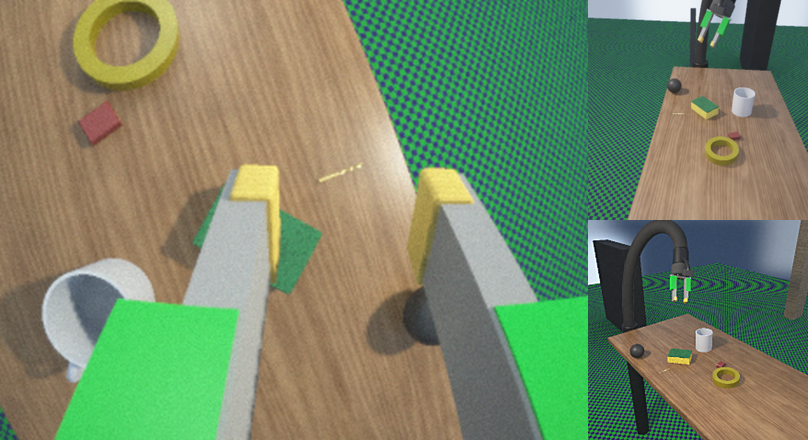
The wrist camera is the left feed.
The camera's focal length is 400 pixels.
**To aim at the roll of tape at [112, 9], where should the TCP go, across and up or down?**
left: 22.0cm and up: 3.7cm

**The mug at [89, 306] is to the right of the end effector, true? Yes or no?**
no

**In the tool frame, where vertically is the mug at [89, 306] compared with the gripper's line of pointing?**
down: 22.3cm

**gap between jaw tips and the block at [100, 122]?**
roughly 33.0cm

